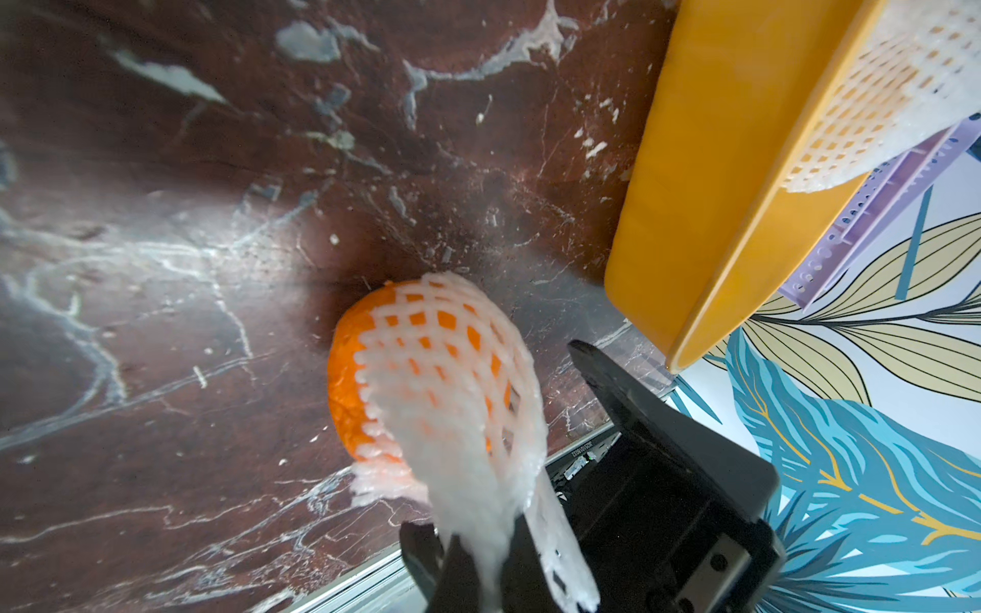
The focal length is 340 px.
Q: Please estimate the fingertips' distance from the yellow tray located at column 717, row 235.
A: 5.0 inches
